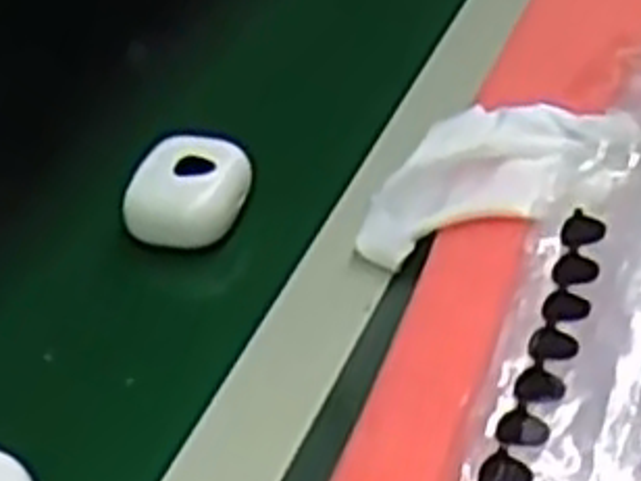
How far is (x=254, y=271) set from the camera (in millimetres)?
589

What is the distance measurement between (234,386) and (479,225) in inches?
4.62

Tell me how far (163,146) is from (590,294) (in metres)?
0.208

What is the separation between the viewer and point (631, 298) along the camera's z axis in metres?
0.471

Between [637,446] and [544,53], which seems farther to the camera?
[544,53]

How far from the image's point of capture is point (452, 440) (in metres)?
0.447

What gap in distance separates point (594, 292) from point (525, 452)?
0.252ft

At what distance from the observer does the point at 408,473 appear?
439mm

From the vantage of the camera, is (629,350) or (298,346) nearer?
(629,350)

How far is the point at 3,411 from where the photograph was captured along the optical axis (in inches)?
20.00

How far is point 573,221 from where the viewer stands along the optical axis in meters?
0.499

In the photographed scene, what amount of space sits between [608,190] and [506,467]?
13.7 centimetres

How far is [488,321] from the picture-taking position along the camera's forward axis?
489mm

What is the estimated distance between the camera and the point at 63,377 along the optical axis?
1.699 feet

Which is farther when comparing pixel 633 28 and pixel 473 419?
pixel 633 28

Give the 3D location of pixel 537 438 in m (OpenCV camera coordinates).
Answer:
(0.072, 0.065, 0.434)

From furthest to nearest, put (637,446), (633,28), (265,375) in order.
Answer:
(633,28), (265,375), (637,446)

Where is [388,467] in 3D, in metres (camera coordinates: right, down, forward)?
(0.023, 0.076, 0.442)

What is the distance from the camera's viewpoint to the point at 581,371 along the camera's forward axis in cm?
45.3

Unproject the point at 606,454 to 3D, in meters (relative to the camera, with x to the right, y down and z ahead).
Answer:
(0.093, 0.070, 0.424)

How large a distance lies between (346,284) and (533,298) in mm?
89

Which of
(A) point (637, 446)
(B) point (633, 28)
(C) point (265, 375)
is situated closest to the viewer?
(A) point (637, 446)
